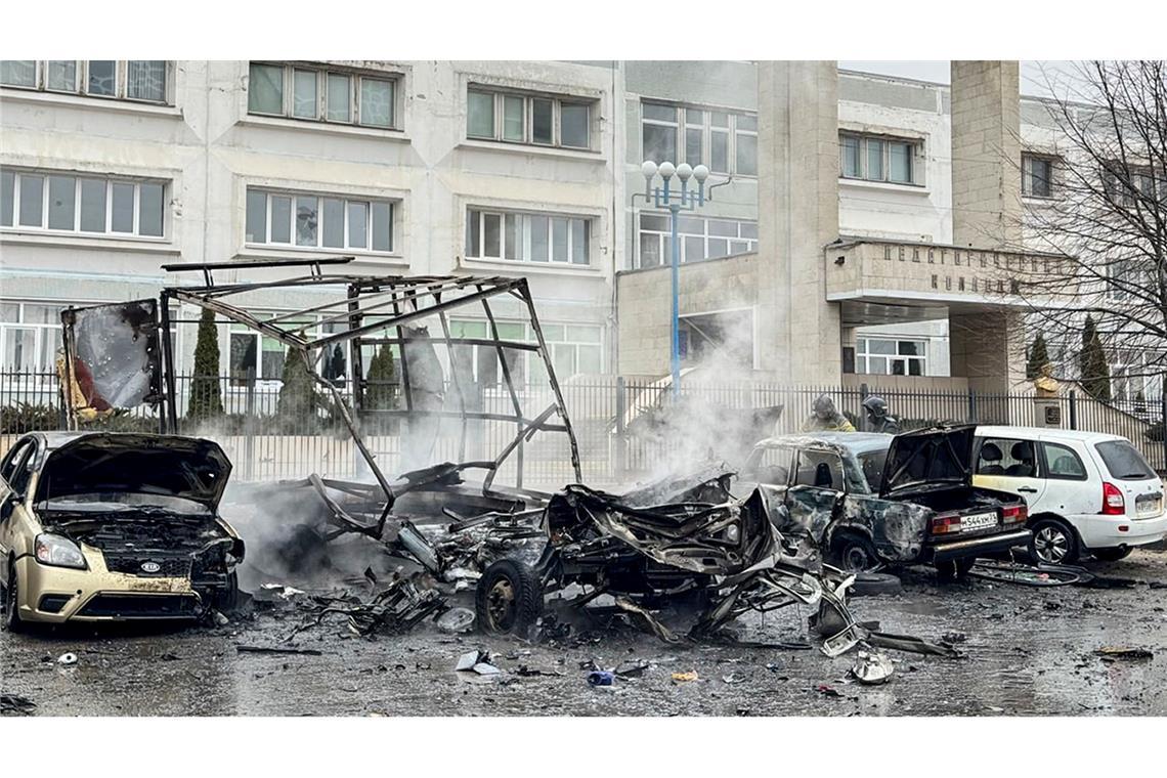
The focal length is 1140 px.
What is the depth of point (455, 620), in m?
8.31
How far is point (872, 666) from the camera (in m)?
7.03
